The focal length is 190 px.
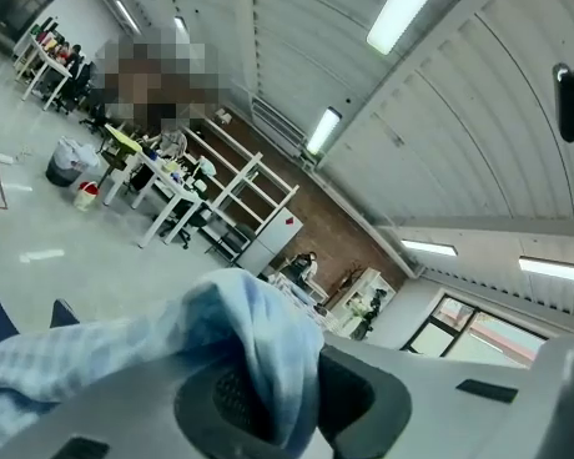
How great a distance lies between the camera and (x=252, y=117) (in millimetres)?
4156

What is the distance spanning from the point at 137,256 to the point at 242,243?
83.64 inches

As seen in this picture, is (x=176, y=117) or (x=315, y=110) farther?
(x=176, y=117)

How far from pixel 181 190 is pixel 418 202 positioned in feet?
11.20

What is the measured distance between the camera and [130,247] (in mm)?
1610

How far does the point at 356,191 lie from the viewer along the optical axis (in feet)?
13.92

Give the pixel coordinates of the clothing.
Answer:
(77, 352)

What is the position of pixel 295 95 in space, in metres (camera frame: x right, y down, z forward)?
(0.136, -2.300, 2.880)

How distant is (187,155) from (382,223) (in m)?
4.67

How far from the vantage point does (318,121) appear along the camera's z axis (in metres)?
3.09

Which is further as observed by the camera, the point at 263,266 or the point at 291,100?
the point at 263,266

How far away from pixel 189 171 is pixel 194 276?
1382 millimetres

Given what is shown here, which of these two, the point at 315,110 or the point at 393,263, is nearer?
the point at 315,110

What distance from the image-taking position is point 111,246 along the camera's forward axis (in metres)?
1.38

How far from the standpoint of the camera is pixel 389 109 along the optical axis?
183.7 centimetres

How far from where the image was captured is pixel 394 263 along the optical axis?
491.1 cm

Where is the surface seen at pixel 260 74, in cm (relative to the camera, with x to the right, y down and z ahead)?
(-48.7, -286.0, 293.1)

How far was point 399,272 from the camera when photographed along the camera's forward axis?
194.54 inches
